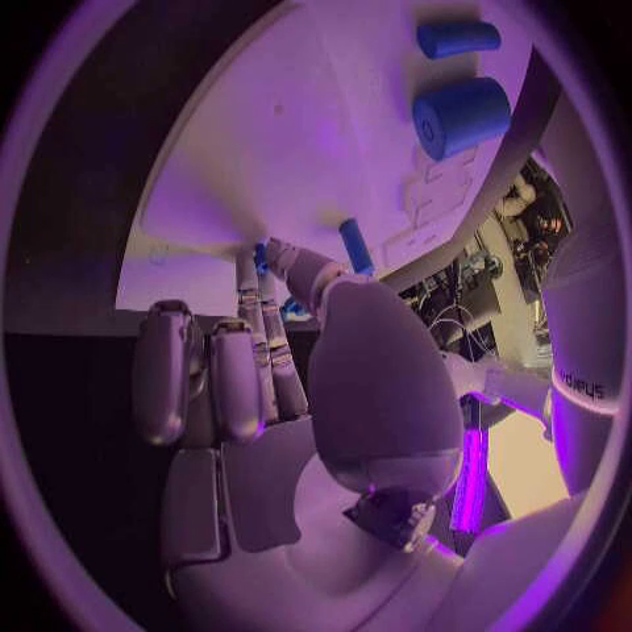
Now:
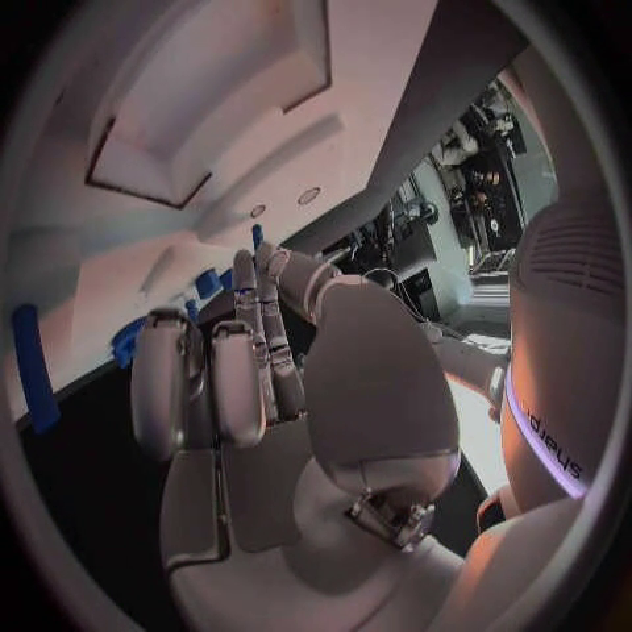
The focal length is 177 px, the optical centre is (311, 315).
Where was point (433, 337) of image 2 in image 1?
[497, 367]
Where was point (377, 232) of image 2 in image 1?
[448, 279]
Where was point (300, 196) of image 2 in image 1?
[425, 239]
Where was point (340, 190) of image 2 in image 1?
[439, 239]
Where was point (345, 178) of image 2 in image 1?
[444, 232]
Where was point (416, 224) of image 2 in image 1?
[481, 276]
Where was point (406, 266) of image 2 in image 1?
[471, 319]
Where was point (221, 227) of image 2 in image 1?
[394, 245]
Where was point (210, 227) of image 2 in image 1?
[392, 243]
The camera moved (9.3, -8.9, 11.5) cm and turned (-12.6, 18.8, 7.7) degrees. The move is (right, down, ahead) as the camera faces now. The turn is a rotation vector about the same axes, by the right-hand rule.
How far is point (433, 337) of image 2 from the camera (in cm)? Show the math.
In image 1: (497, 367)
Lens distortion: too large to triangulate
Estimated depth ≈ 42.3 cm
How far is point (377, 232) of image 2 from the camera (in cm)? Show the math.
In image 1: (448, 279)
Lens distortion: too large to triangulate
Estimated depth ≈ 68.1 cm
